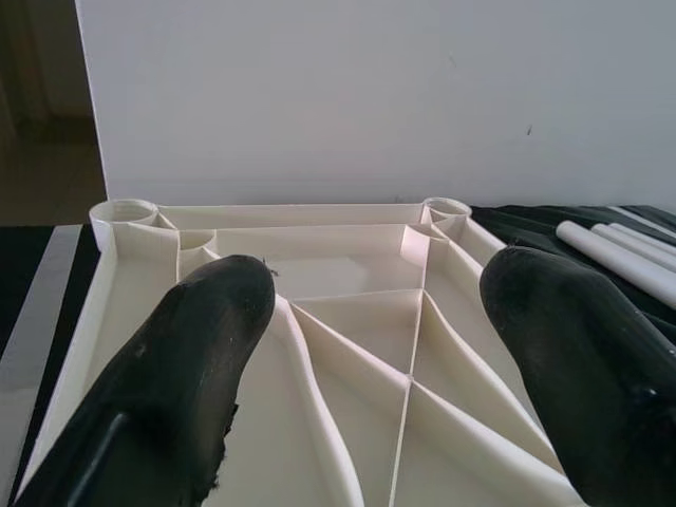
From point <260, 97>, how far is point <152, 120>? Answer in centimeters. 11.6 cm.
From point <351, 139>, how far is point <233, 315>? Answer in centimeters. 47.5 cm.
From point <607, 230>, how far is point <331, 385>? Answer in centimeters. 48.1 cm.
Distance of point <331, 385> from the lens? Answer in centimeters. 25.1 cm.
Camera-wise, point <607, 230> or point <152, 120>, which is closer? Point <152, 120>.
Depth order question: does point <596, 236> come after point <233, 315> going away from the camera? Yes.
